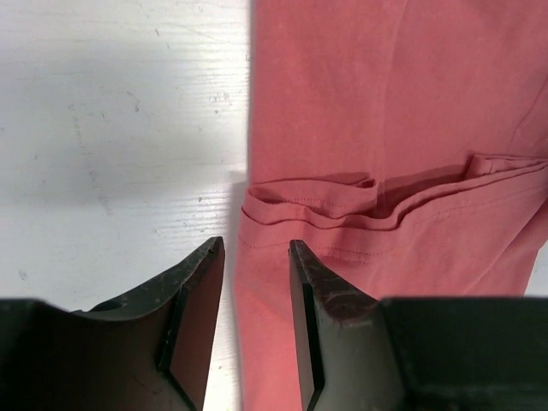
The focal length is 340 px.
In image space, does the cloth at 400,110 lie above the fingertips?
Yes
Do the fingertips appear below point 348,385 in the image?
No
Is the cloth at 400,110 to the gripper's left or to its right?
Right
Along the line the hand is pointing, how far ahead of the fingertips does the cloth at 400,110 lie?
Approximately 11 cm
